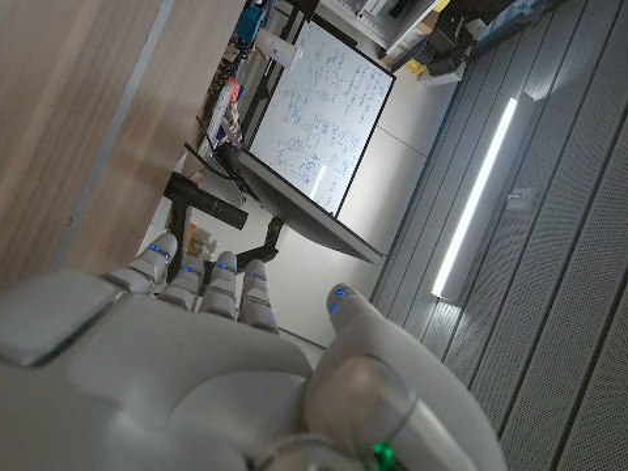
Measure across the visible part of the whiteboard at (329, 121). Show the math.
True span ≈ 75.1 cm
Edges: (273, 97), (368, 138)
Span in pixels = sqrt((368 - 273)^2 + (138 - 97)^2) = 103 px
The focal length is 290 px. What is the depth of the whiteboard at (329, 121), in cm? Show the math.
Depth = focal length * true span / span in pixels = 290 * 75.1 / 103 = 211.4 cm
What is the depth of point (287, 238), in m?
2.356
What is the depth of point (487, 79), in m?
2.241
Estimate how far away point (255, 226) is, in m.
2.294
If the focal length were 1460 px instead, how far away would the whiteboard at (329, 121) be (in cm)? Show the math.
Depth = focal length * true span / span in pixels = 1460 * 75.1 / 103 = 1064.5 cm
